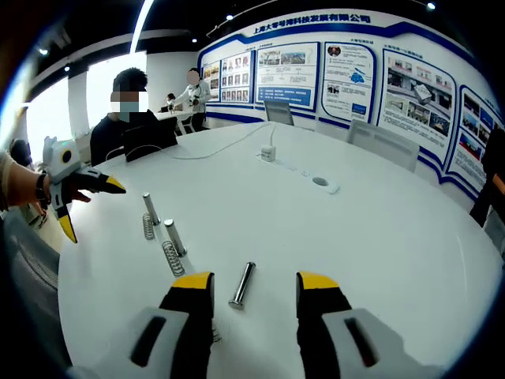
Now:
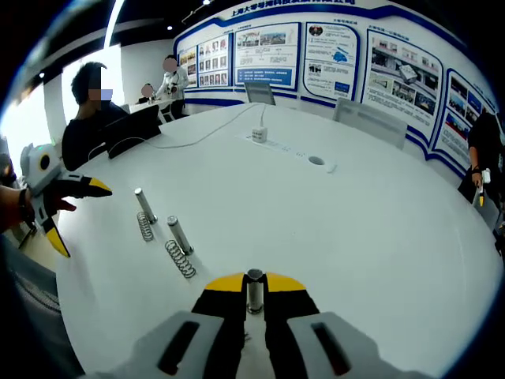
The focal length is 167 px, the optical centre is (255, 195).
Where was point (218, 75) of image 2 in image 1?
[239, 91]
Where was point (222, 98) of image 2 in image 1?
[242, 114]
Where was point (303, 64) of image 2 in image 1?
[322, 84]
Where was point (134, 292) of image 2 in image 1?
[127, 281]
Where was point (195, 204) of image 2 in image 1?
[196, 213]
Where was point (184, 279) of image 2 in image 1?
[173, 277]
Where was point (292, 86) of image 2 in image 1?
[310, 106]
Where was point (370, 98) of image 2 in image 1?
[386, 120]
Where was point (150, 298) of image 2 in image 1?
[140, 287]
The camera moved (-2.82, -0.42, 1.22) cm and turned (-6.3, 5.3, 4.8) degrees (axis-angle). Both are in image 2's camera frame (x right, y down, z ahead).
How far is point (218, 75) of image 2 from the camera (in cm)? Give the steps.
In image 1: (239, 91)
Lens distortion: too large to triangulate
Depth: about 245.2 cm
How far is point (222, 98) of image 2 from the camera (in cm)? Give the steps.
In image 1: (242, 114)
Lens distortion: too large to triangulate
Depth: about 271.0 cm
